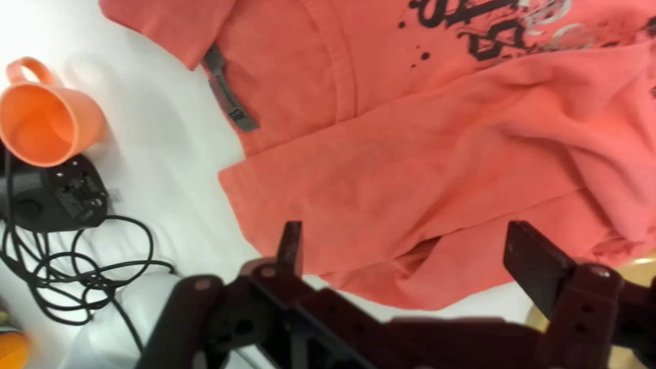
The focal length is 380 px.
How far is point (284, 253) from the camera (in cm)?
12.8
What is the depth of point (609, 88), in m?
0.196
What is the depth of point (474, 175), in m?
0.238
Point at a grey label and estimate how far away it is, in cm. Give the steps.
Location: (231, 105)
Edge pixels: (206, 53), (247, 131)
Size in pixels = sqrt((247 - 206)^2 + (131 - 53)^2) = 88 px
Actual size ≈ 5.9 cm
Depth = focal length * actual size / size in pixels = 380 * 5.9 / 88 = 25.5 cm
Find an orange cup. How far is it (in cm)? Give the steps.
Location: (53, 122)
Edge pixels: (15, 156), (63, 87)
Size in pixels = sqrt((63 - 15)^2 + (156 - 87)^2) = 84 px
Actual size ≈ 6.1 cm
Depth = focal length * actual size / size in pixels = 380 * 6.1 / 84 = 27.6 cm
